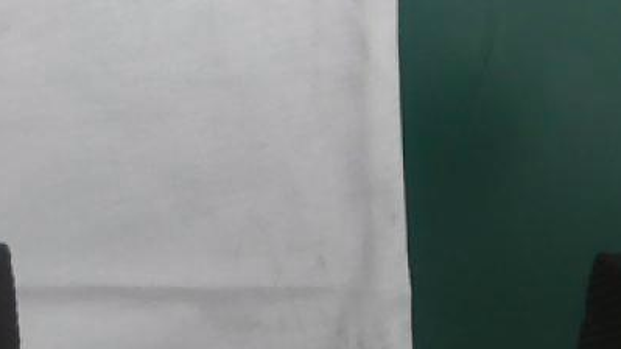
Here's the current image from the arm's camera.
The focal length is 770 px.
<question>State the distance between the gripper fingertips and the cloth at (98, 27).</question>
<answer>Around 12.2 cm.</answer>
